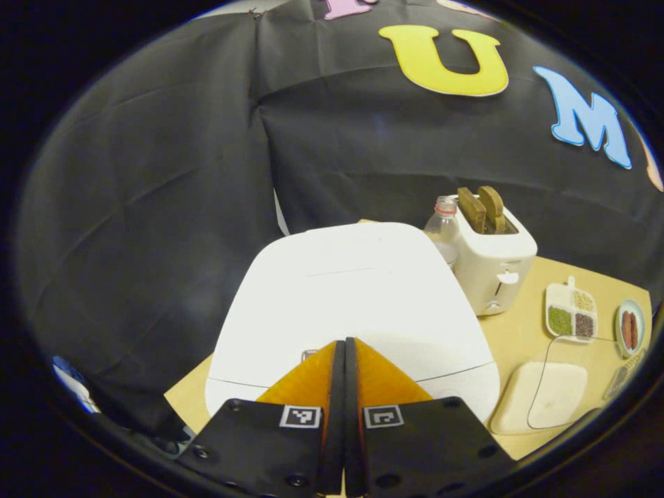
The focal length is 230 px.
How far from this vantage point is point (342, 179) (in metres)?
0.72

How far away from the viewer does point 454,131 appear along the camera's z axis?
17.87 inches

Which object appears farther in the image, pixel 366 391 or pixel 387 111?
pixel 387 111

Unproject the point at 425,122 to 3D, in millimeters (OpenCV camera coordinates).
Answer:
(252, -404, 477)

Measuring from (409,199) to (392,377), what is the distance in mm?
656

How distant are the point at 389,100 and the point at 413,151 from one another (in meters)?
0.19

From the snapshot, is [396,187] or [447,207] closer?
[447,207]

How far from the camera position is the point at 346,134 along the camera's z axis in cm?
60.6

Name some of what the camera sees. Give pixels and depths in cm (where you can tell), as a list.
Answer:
- plastic bottle (444, 228): 33.6 cm
- white rice cooker (351, 304)
- small button (308, 354)
- white board (541, 395)
- white toaster (498, 259): 27.7 cm

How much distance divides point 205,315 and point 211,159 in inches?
25.62

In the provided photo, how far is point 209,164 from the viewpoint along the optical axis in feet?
2.02

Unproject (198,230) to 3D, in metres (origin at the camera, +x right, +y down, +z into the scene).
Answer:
(-0.458, -0.073, 0.657)

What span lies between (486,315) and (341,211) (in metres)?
0.62

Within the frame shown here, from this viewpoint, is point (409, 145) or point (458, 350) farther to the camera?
point (409, 145)

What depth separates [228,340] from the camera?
182 mm

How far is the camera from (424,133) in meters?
0.50

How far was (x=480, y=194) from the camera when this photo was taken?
34.3 cm

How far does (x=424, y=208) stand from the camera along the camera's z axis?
0.65 m
